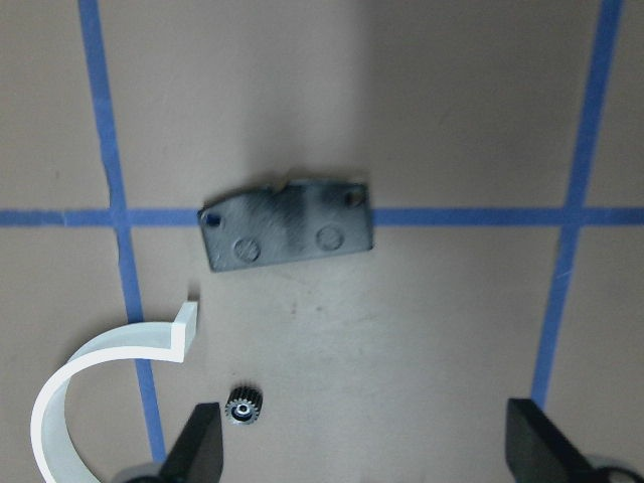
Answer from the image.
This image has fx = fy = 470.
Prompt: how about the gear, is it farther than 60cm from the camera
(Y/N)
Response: N

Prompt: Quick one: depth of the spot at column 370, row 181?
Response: 24.2cm

